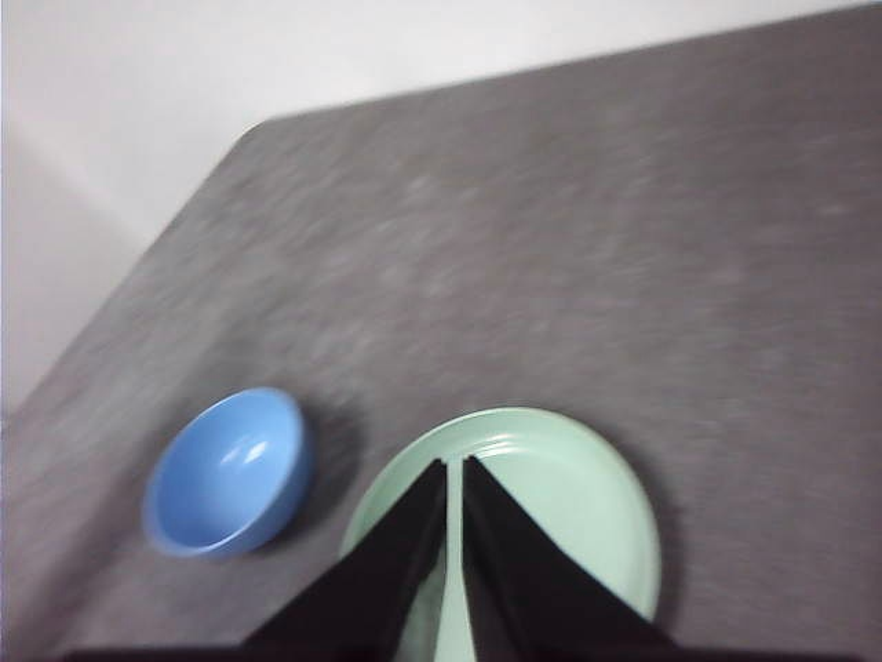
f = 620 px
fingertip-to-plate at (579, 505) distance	11.6 in
